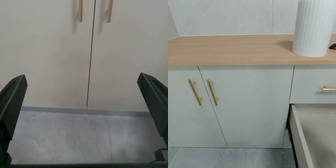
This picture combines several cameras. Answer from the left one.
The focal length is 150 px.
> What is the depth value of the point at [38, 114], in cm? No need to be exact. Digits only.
84
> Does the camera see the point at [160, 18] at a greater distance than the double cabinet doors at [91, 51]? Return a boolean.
false
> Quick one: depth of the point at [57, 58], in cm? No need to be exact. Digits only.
55
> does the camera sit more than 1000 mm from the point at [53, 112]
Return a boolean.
false
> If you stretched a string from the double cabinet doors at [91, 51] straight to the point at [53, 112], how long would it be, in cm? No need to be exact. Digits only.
47
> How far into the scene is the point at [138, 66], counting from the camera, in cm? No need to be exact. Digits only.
58
